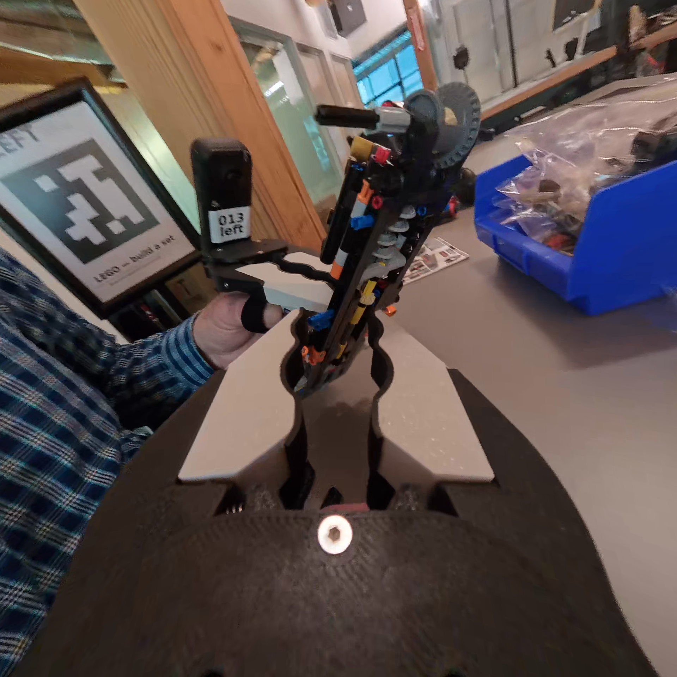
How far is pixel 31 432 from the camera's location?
21.2 centimetres

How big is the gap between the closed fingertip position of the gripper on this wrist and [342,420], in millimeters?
139

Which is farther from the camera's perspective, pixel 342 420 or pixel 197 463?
pixel 342 420

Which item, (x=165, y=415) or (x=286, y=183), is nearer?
(x=165, y=415)

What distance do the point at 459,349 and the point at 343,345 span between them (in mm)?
129

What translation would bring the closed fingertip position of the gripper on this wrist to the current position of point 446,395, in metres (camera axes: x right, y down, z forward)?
(0.031, 0.032, -0.069)

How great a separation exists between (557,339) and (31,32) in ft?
13.168

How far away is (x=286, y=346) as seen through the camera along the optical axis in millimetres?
103

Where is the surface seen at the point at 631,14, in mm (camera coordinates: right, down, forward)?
(3130, -3458, 3032)

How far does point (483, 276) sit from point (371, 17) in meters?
6.624

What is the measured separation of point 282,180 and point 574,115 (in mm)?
535

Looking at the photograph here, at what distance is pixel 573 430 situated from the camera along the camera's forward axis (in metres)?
0.169

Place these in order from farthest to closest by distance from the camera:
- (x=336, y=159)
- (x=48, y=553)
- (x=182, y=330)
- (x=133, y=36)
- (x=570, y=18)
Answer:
(x=336, y=159), (x=570, y=18), (x=133, y=36), (x=182, y=330), (x=48, y=553)

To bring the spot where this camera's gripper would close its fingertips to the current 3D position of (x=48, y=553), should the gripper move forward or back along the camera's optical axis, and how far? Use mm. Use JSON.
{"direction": "forward", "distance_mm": 38}

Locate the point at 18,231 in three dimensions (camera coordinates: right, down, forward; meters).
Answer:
(-0.523, -0.175, 0.463)

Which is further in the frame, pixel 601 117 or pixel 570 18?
pixel 570 18

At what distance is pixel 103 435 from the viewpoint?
264mm

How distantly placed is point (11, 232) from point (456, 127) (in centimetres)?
68.0

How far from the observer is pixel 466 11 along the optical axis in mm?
4516

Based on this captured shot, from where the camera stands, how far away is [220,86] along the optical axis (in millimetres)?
517

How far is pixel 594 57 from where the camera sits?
115.2 centimetres

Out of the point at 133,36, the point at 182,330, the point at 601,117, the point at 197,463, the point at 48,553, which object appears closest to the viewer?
the point at 197,463

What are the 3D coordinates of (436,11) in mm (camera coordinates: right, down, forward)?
(1572, -5261, 4564)

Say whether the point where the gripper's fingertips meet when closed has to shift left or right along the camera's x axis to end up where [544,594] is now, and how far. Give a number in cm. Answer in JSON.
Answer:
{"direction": "right", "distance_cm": 3.1}

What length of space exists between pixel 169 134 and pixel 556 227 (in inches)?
27.32

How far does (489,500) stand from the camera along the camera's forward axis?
0.192 ft

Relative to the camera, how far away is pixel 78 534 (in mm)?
207
